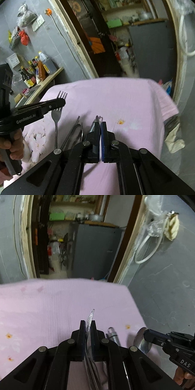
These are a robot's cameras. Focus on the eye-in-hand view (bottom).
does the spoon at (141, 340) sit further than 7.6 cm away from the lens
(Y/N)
Y
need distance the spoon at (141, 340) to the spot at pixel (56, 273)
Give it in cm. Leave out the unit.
155.7
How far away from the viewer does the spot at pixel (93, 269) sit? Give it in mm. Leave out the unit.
1066
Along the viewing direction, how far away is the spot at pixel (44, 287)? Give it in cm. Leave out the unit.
20.1
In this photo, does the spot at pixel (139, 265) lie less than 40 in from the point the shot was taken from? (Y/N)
Y
